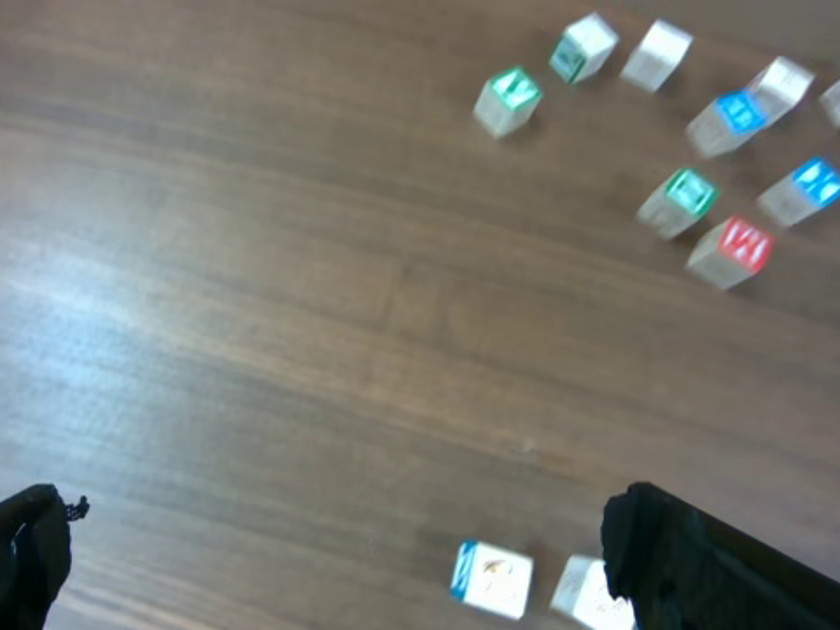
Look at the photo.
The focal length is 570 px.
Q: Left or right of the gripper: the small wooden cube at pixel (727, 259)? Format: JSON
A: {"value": "right"}
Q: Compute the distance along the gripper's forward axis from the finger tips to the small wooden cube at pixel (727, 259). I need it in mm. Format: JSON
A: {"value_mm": 275}
